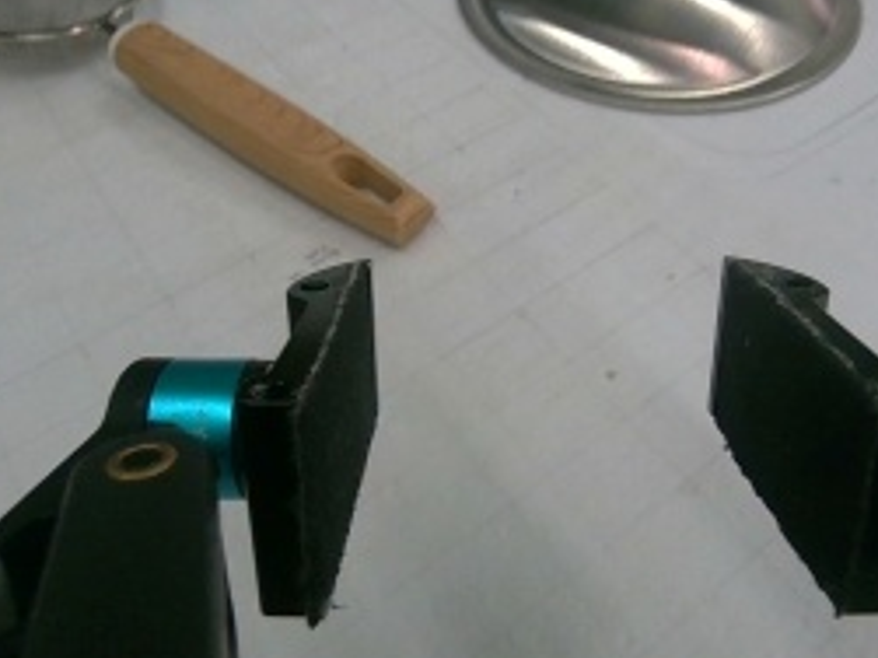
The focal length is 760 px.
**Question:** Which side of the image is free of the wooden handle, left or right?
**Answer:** right

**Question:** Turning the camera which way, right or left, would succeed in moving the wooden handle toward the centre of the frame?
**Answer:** left

